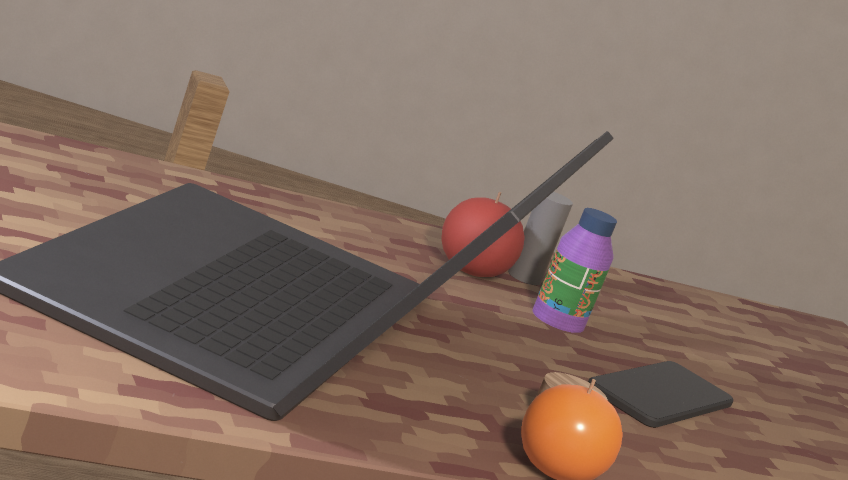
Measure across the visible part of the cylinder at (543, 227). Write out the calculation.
Actual size ≈ 8.6 cm
Edges: (522, 281), (557, 193)
Size in the image = √((557 - 522)² + (281 - 193)²) = 95 px
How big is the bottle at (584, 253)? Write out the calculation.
Actual size ≈ 10.6 cm
Edges: (555, 327), (601, 211)
Size in the image = √((601 - 555)² + (327 - 211)²) = 125 px
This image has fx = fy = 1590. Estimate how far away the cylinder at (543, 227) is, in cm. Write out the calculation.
Depth = focal length × actual size / size in the image = 1590 × 8.6 / 95 = 143.9 cm
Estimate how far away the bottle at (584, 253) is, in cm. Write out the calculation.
Depth = focal length × actual size / size in the image = 1590 × 10.6 / 125 = 134.8 cm
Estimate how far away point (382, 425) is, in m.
1.056
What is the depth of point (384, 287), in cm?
126.5
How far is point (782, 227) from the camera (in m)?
4.687
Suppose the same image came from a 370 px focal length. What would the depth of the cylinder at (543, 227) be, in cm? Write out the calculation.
Depth = focal length × actual size / size in the image = 370 × 8.6 / 95 = 33.5 cm
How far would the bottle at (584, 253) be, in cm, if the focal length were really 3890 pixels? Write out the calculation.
Depth = focal length × actual size / size in the image = 3890 × 10.6 / 125 = 329.9 cm
